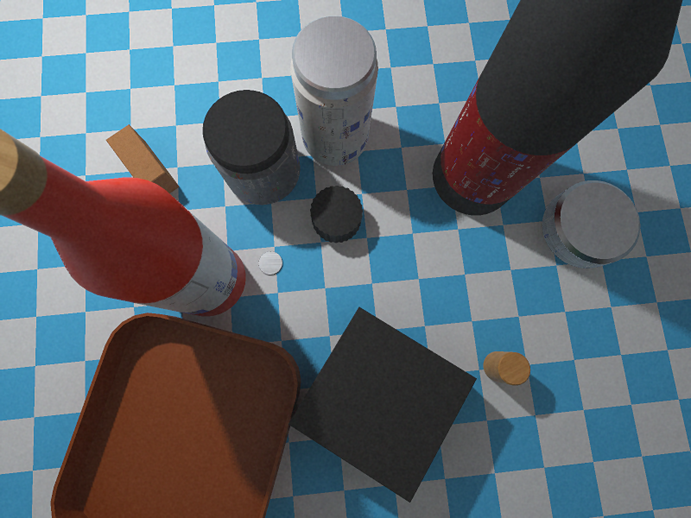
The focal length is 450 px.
Does the camera see the can at pixel (591,224) at a greater distance than the jar at pixel (334,87)?
(A) Yes
(B) No
-> A
Give me the range from the camera to the cylinder at pixel (507,368).
(A) 0.827 m
(B) 0.406 m
-> B
Where along the depth axis is the point at (218,256), counting from the camera?
(A) 1.016 m
(B) 1.715 m
(C) 0.602 m
(D) 0.357 m
-> D
Work out how far the point at (294,118) is from the camera's viewpoint.
(A) 1.032 m
(B) 0.494 m
(C) 0.113 m
(D) 0.236 m
-> B
In this image, which is closer: the point at (320,228) or the point at (649,35)?
(A) the point at (320,228)
(B) the point at (649,35)
-> B
the depth at the point at (136,513)?
(A) 0.417 m
(B) 0.693 m
-> A
Compute the depth of the point at (188,101) in camera coordinates.
(A) 0.317 m
(B) 0.130 m
(C) 0.203 m
(D) 0.496 m
-> D
How far off is the point at (384,40) from whoever took this picture?
(A) 0.265 m
(B) 0.513 m
-> B
